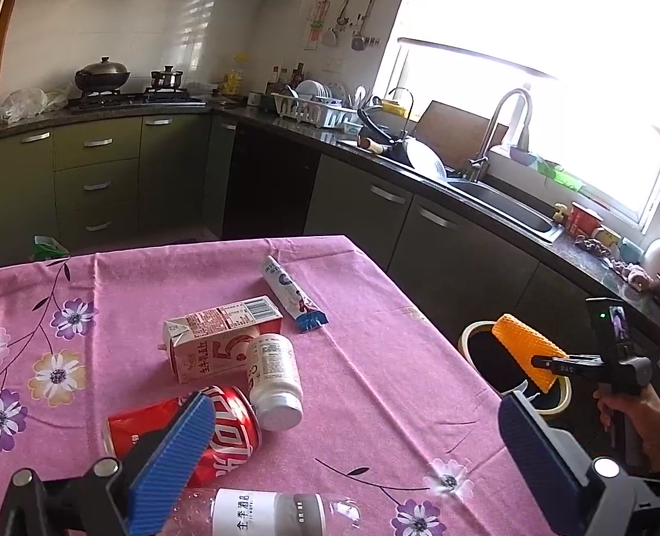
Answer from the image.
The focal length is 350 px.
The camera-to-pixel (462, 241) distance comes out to eighty-nine centimetres.
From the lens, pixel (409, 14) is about one hundred forty-two centimetres away.
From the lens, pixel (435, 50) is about one hundred forty-two centimetres away.
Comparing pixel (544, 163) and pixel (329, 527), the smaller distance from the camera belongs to pixel (329, 527).
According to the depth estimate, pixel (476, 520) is twenty-two centimetres from the camera.
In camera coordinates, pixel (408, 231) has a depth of one hundred one centimetres.
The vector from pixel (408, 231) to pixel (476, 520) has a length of eighty-six centimetres.
